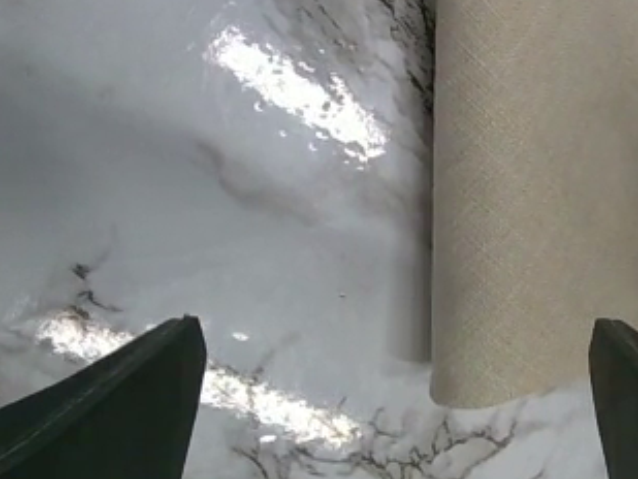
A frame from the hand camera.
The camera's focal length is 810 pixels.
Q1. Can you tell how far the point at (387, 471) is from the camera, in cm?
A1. 24.2

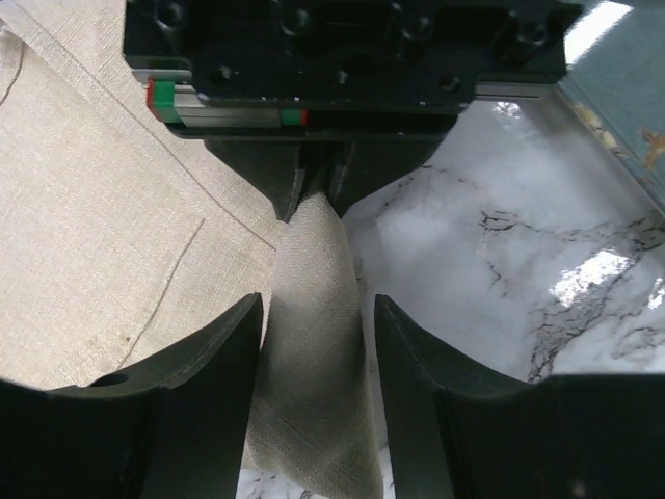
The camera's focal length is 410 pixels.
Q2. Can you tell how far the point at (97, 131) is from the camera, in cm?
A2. 20.5

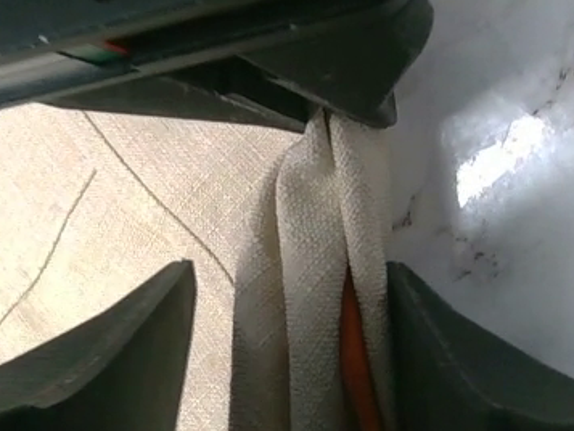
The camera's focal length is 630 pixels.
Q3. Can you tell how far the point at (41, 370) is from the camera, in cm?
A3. 8.7

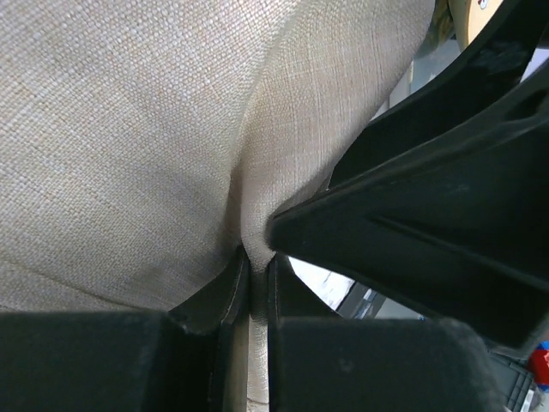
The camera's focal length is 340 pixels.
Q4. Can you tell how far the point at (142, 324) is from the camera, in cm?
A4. 3.4

